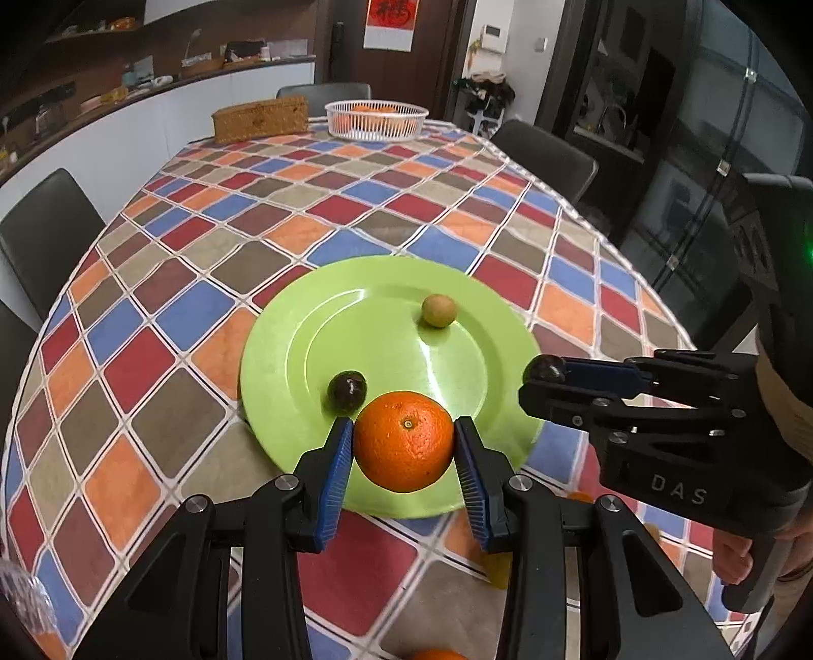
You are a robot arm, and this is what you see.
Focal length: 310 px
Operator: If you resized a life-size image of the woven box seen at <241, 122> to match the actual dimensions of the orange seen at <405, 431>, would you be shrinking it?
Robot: yes
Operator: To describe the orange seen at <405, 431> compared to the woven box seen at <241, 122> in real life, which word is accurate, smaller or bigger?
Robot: smaller
